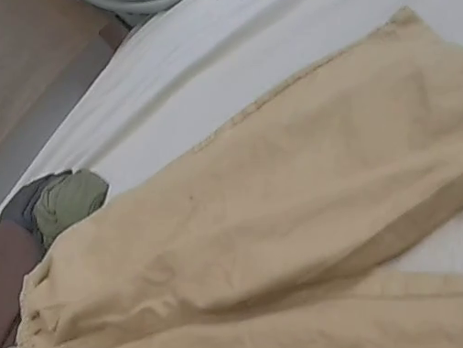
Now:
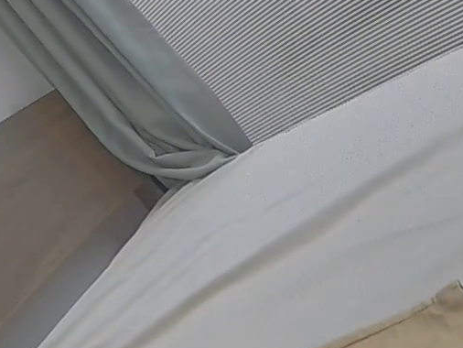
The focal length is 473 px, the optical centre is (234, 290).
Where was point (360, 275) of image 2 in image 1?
[322, 29]
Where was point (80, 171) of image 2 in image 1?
[44, 14]
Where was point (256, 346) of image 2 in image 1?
[230, 101]
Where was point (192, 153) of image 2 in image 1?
out of view
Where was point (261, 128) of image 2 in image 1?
out of view
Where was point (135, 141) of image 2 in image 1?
out of view
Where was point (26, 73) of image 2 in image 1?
out of view
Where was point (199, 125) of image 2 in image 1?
out of view
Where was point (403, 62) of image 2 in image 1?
out of view
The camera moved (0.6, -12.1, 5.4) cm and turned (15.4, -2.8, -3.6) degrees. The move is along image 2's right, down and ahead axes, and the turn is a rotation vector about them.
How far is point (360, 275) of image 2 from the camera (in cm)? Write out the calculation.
Same point in image 1: (322, 29)
Lens distortion: too large to triangulate
Estimated depth ≈ 44.9 cm
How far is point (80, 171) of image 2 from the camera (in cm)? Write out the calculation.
Same point in image 1: (44, 14)
Lens distortion: too large to triangulate
Estimated depth ≈ 128.3 cm
